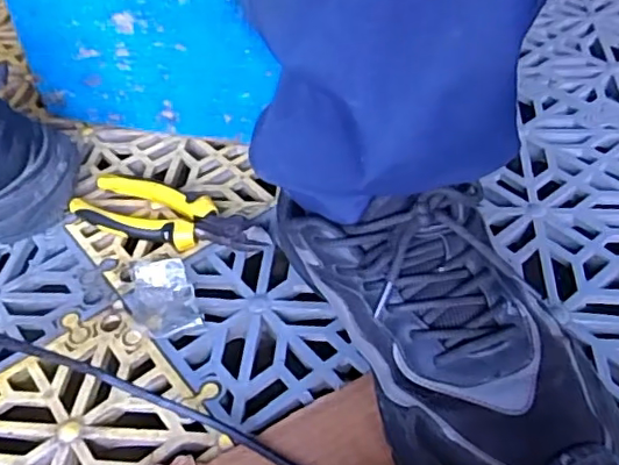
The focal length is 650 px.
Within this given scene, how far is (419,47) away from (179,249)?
0.984 feet

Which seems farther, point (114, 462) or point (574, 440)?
point (114, 462)

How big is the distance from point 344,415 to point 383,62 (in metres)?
0.222

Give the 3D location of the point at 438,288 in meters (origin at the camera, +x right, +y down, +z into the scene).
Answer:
(0.062, 0.027, 0.312)

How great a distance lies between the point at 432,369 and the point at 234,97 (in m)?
0.288

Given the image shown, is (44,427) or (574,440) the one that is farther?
(44,427)

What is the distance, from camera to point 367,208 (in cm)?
31.4

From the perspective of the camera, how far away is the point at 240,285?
434 mm

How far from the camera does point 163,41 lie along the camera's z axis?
491mm

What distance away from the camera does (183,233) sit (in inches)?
17.70

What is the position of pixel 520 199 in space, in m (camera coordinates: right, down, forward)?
(0.155, -0.024, 0.473)

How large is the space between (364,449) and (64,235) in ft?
0.914

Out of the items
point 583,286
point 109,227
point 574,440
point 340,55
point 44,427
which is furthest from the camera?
point 109,227

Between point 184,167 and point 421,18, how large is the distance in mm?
377

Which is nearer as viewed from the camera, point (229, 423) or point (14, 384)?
point (229, 423)

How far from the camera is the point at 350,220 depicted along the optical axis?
1.045 feet

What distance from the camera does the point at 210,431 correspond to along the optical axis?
0.362 m

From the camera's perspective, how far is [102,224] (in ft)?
1.564

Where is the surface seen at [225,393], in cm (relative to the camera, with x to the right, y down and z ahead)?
(-5.0, 9.5, 38.0)

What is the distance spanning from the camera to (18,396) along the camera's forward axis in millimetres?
388

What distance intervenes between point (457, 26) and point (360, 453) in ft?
0.784

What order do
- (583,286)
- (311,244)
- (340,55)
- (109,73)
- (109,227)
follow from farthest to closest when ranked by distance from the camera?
(109,73)
(109,227)
(583,286)
(311,244)
(340,55)

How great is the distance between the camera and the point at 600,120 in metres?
0.526
